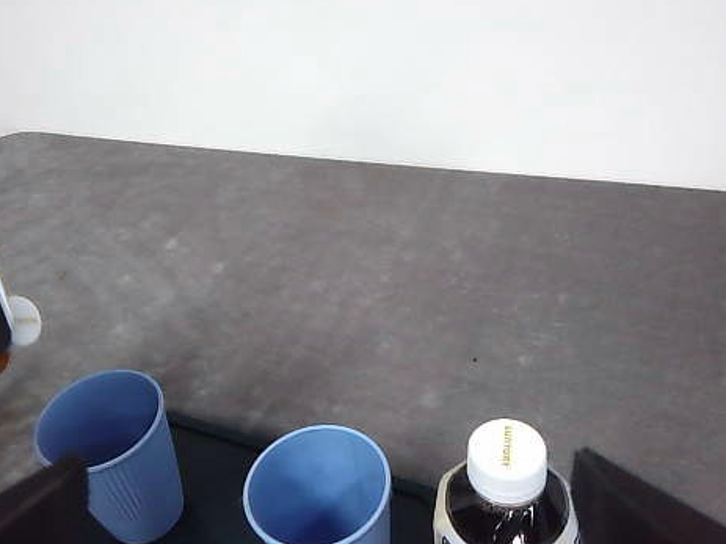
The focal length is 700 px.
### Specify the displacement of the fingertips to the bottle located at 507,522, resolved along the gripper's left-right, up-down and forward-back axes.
7.1 centimeters right / 11.2 centimeters down / 12.9 centimeters forward

